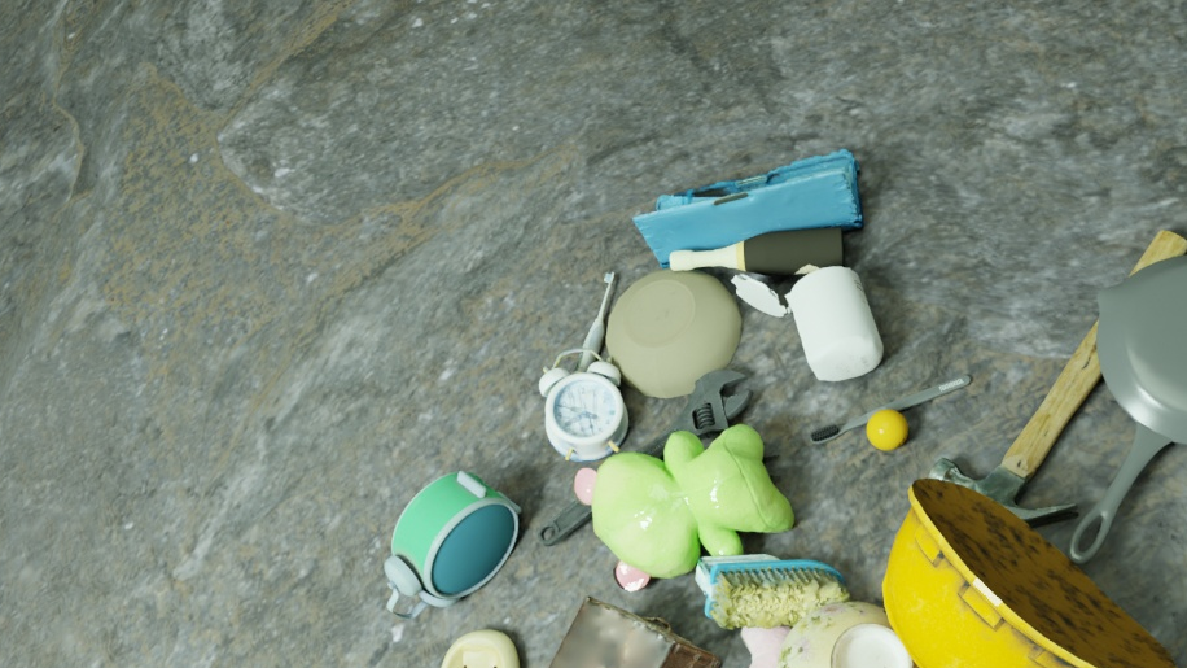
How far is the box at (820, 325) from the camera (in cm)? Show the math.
Edge pixels: (741, 273), (843, 381)
Actual span parallel to the image plane ≈ 15.1 cm
Span in pixels = √((843 − 741)² + (381 − 273)²) = 149 px
Focal length ≈ 1190 px
Distance = focal length × actual span ÷ span in pixels = 1190 × 15.1 ÷ 149 = 120.6 cm
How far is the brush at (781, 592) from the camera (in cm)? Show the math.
Edge pixels: (702, 593), (845, 585)
Actual span parallel to the image plane ≈ 13.4 cm
Span in pixels = √((845 − 702)² + (593 − 585)²) = 143 px
Distance = focal length × actual span ÷ span in pixels = 1190 × 13.4 ÷ 143 = 111.5 cm
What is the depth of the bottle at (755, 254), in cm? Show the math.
Edge pixels: (668, 262), (843, 248)
Actual span parallel to the image plane ≈ 18.6 cm
Span in pixels = √((843 − 668)² + (262 − 248)²) = 176 px
Distance = focal length × actual span ÷ span in pixels = 1190 × 18.6 ÷ 176 = 125.8 cm
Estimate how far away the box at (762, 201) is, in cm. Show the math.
Edge pixels: (643, 237), (858, 187)
Actual span parallel to the image plane ≈ 23.5 cm
Span in pixels = √((858 − 643)² + (237 − 187)²) = 221 px
Distance = focal length × actual span ÷ span in pixels = 1190 × 23.5 ÷ 221 = 126.5 cm
